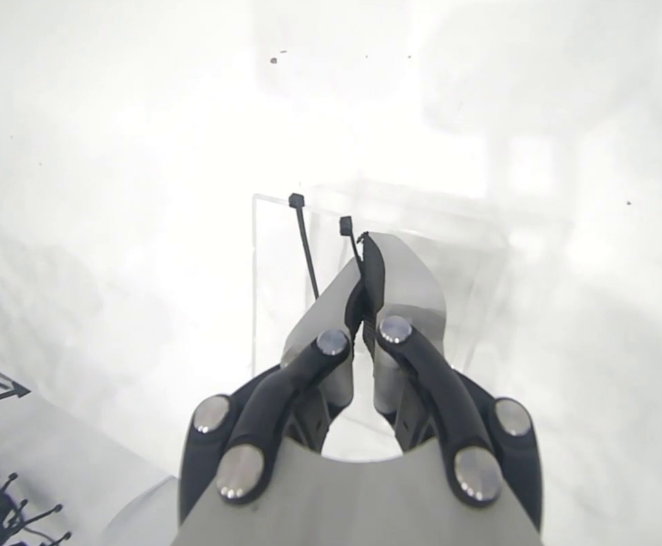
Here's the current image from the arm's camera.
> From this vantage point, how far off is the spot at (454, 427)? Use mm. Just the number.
59
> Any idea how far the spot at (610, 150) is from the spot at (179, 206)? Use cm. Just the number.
20.9
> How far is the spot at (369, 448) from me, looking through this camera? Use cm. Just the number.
19.8
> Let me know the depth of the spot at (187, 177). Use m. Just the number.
0.181
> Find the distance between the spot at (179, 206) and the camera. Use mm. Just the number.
192
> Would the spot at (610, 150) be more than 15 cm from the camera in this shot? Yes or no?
no
